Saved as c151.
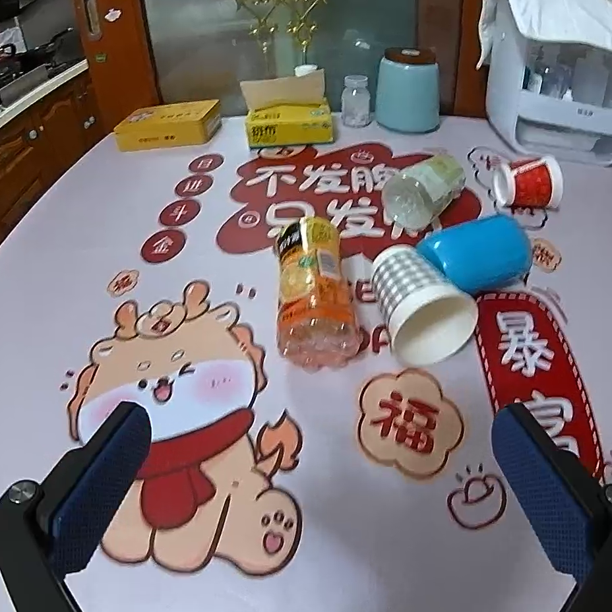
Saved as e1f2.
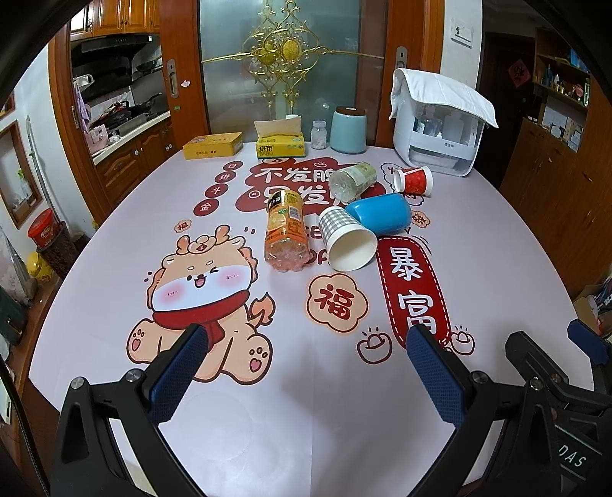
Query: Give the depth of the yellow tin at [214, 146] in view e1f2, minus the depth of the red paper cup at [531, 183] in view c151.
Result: 18.1 cm
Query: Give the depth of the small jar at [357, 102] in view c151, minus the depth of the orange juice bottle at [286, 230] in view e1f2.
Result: 33.1 cm
